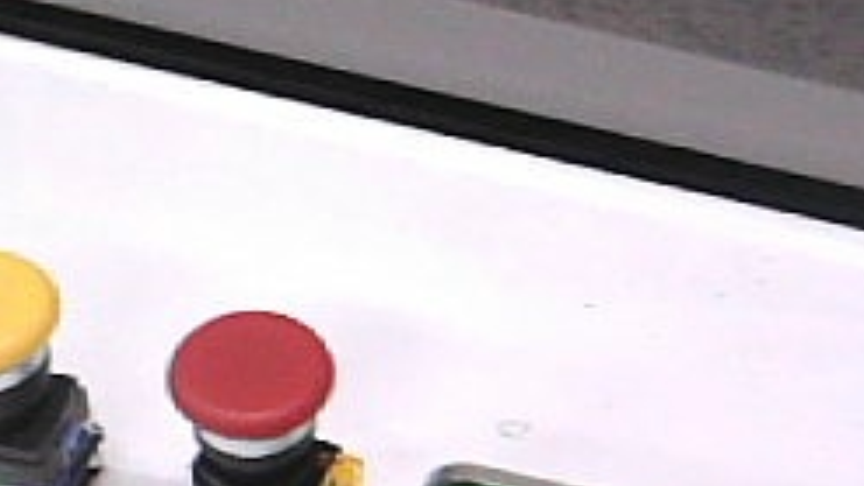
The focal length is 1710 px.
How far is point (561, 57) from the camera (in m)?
0.537
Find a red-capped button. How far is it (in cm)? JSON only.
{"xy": [253, 375], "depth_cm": 39.8}
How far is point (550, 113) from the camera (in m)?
0.568
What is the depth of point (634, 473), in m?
0.487
